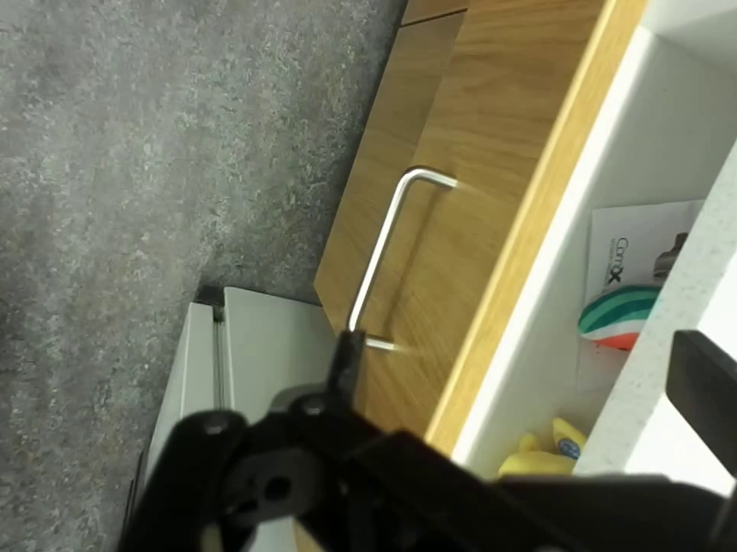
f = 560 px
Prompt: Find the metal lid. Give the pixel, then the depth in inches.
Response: No metal lid in view, so I can't say.

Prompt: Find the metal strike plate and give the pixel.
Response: I don't see the metal strike plate anywhere in the frame.

